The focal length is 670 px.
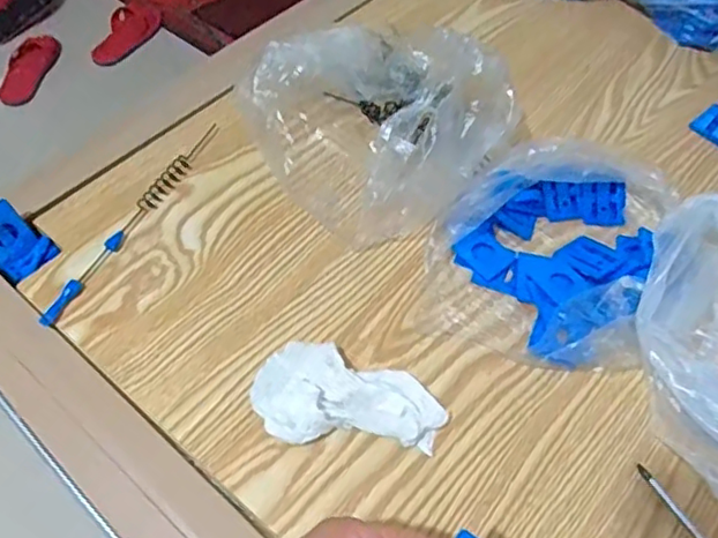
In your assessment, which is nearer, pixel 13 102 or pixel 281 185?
pixel 281 185

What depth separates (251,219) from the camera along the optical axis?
53.2 centimetres

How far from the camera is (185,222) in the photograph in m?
0.530

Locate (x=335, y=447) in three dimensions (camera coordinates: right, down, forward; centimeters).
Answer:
(-1.5, 11.4, 43.0)

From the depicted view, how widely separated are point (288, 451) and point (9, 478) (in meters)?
1.218

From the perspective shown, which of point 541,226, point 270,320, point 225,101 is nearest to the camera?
point 270,320

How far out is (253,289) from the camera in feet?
1.631

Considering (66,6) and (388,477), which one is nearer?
(388,477)

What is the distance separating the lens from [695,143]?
0.612 meters

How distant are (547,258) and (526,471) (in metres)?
0.169

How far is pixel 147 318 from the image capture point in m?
0.479

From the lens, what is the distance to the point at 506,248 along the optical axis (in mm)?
517

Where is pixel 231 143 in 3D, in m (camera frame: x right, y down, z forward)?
(-0.110, -0.108, 0.580)

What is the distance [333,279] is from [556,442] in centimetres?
19.3

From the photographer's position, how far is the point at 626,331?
0.460m

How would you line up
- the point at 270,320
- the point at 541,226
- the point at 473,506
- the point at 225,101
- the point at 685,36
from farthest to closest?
the point at 685,36
the point at 225,101
the point at 541,226
the point at 270,320
the point at 473,506

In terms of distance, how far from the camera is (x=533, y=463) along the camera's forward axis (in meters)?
0.431

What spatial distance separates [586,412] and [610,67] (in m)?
0.382

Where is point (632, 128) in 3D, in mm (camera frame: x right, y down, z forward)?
(250, -128, 617)

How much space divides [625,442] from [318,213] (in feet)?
0.918

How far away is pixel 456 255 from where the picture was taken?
0.516 metres

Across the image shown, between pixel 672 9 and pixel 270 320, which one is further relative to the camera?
pixel 672 9

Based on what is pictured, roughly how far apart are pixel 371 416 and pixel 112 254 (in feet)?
0.764
